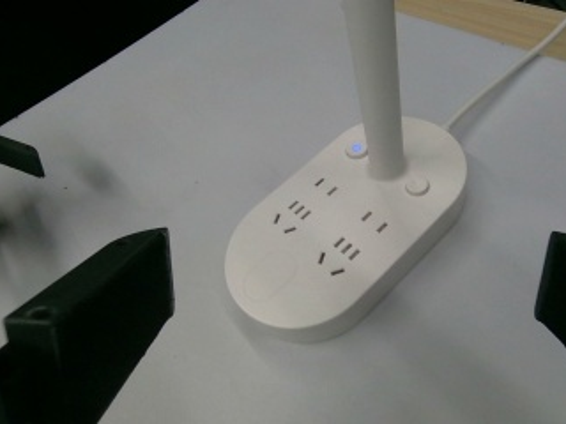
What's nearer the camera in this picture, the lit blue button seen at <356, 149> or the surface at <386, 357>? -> The surface at <386, 357>, it seems.
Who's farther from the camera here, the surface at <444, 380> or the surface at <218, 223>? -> The surface at <218, 223> is further.
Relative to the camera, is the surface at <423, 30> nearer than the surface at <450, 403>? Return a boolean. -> False
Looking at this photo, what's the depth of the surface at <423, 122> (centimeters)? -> 26.4 cm, roughly.
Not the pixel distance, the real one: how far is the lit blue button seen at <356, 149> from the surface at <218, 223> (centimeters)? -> approx 12.3 cm
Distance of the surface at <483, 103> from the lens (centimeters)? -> It's roughly 29.4 cm from the lens.
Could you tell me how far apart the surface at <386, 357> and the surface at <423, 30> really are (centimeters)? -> Around 31.1 cm, point to point.
